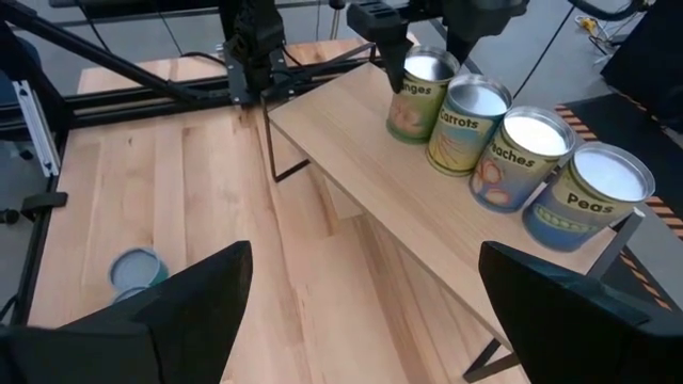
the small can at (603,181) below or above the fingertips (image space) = above
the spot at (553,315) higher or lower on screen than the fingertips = lower
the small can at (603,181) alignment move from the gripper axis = 22.6 centimeters right; 3.9 centimeters down
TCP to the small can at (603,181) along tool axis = 19.2 centimeters
